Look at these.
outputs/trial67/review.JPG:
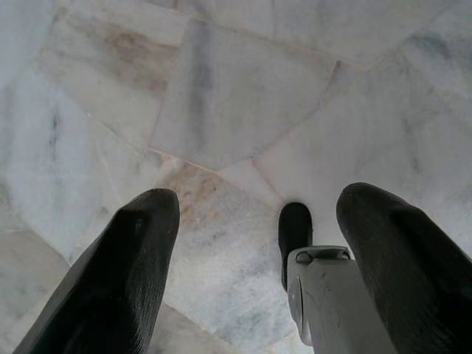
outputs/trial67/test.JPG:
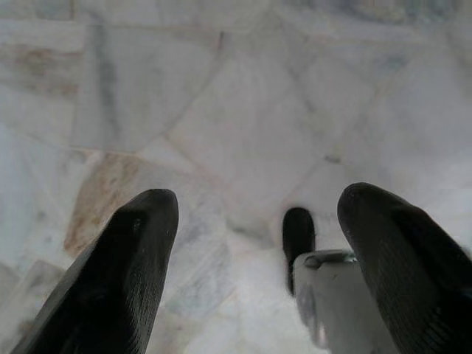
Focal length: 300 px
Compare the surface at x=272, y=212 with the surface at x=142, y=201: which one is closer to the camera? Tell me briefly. Should be the surface at x=142, y=201.
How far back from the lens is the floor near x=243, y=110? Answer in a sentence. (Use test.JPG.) I'd estimate 68.8 cm.
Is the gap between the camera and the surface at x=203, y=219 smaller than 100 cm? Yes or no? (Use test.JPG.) Yes
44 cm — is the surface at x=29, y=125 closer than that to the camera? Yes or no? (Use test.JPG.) No
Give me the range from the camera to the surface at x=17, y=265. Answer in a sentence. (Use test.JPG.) I'd estimate 74.8 cm.
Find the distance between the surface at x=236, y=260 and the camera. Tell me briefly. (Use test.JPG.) Estimated at 68.0 cm.
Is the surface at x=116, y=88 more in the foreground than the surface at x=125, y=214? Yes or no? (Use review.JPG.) No
